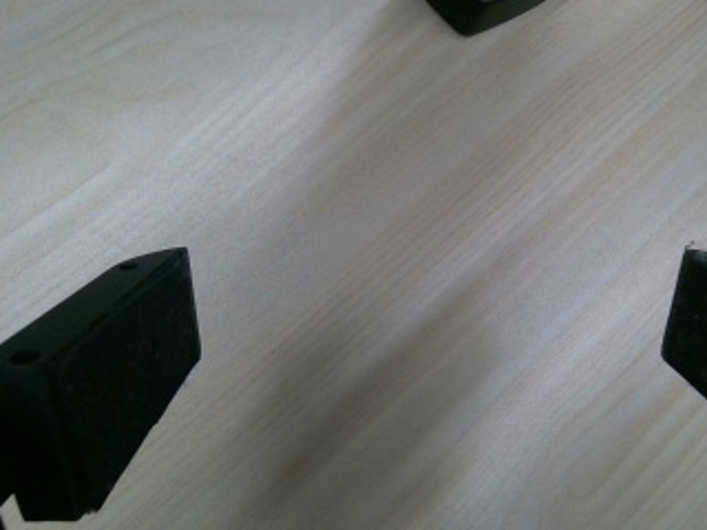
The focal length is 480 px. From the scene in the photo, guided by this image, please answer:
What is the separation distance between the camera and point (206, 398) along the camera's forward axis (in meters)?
0.133

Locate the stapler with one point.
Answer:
[476,9]

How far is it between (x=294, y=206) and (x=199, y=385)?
0.184ft

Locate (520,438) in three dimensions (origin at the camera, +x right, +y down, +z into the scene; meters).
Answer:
(0.048, 0.050, 0.133)

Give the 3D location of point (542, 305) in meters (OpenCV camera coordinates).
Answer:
(0.057, 0.012, 0.140)

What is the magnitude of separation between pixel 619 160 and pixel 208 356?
0.458 ft

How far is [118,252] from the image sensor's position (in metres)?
0.139

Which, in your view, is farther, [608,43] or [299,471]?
[608,43]

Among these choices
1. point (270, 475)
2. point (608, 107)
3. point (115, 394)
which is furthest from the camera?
point (608, 107)

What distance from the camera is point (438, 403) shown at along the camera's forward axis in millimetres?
134

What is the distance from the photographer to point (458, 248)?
0.466 feet

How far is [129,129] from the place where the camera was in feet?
0.476

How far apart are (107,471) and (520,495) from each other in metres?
0.108

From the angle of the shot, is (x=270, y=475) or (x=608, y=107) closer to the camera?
(x=270, y=475)

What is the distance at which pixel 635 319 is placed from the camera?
0.459ft

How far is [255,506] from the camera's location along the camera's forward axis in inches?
5.07

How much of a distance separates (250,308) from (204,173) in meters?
0.042

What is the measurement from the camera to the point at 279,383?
13.4 cm
